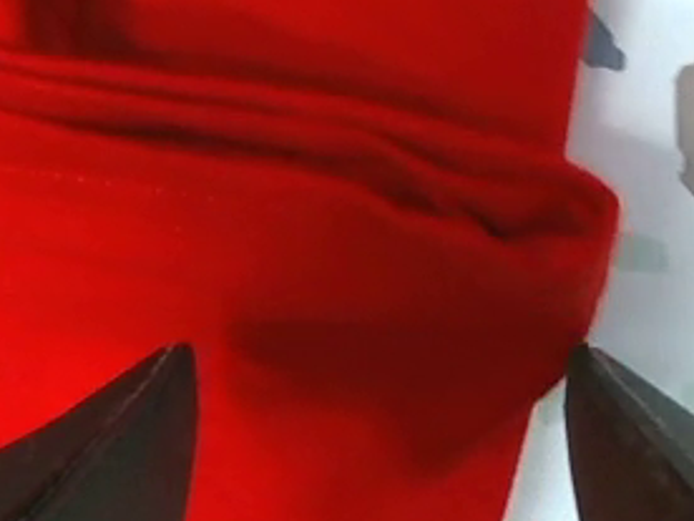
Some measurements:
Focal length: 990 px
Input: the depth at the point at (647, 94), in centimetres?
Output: Approx. 14 cm
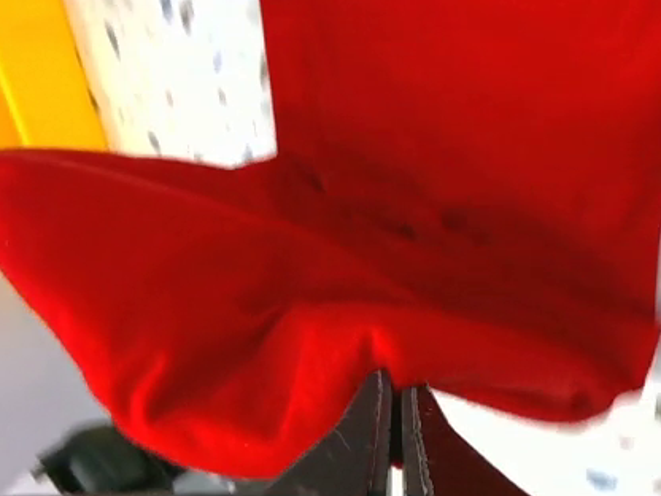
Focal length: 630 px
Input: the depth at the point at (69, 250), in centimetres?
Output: Approx. 20 cm
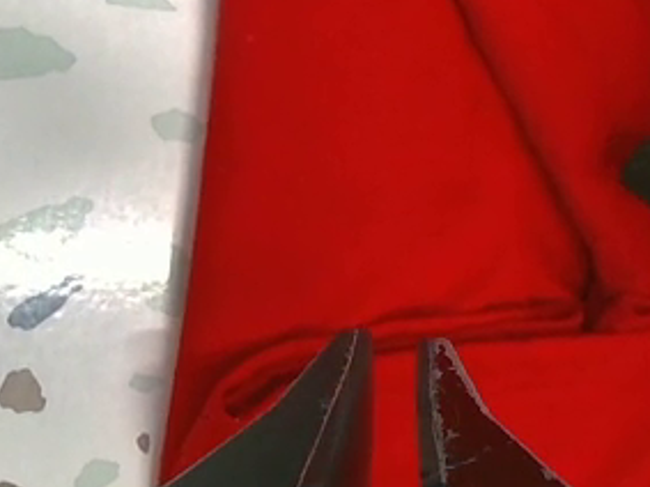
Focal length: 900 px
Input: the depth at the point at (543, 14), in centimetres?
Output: Approx. 22 cm
